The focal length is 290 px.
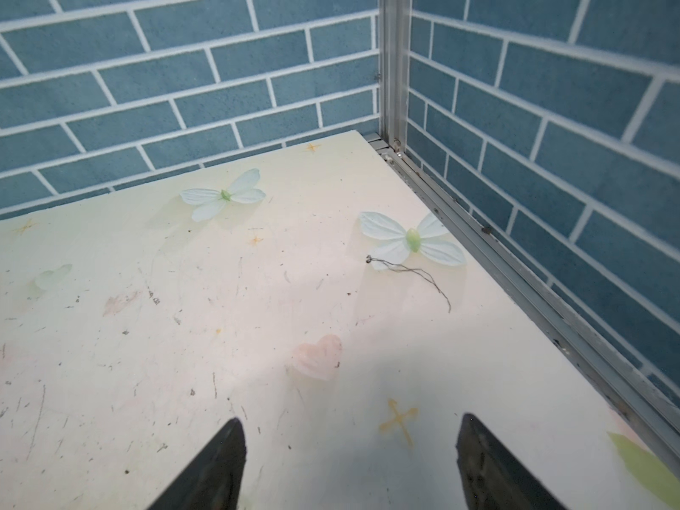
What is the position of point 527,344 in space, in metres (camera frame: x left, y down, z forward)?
(-0.130, 0.058, 0.195)

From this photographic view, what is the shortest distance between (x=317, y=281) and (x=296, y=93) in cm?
29.3

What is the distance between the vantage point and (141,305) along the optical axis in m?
0.261

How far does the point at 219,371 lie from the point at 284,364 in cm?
4.9

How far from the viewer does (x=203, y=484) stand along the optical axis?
6.7cm

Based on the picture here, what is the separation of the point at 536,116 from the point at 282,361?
0.281m

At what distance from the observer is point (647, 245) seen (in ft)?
0.625

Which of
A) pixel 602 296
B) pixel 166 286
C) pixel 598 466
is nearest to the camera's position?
pixel 598 466

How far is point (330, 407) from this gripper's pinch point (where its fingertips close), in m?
0.097

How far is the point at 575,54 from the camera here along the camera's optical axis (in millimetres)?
205

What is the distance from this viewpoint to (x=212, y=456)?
7.4cm

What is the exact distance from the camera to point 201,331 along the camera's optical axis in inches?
9.19

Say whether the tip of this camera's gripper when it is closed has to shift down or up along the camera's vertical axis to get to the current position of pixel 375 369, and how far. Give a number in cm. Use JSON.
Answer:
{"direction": "down", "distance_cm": 2.0}

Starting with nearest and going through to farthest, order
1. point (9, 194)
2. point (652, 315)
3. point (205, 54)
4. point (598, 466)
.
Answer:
point (598, 466) < point (652, 315) < point (205, 54) < point (9, 194)

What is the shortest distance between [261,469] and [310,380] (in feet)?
0.178

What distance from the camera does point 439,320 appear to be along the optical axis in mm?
216

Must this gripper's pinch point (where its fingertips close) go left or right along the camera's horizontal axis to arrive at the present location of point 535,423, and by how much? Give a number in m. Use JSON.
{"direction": "right", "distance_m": 0.113}

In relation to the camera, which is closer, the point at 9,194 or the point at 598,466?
the point at 598,466

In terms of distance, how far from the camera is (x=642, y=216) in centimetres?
18.9

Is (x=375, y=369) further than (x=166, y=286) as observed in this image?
No

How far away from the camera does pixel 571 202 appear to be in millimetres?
235

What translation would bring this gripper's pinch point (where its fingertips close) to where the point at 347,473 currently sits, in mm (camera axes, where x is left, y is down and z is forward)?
(-3, 60, 64)

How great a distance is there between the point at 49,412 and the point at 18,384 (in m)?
0.046

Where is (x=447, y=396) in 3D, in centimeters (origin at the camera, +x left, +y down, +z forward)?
(-6.8, 8.4, 17.8)

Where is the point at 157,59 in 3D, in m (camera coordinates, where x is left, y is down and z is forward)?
(0.215, -0.215, 0.354)

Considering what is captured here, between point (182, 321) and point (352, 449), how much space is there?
169mm

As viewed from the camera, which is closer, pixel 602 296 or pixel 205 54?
pixel 602 296
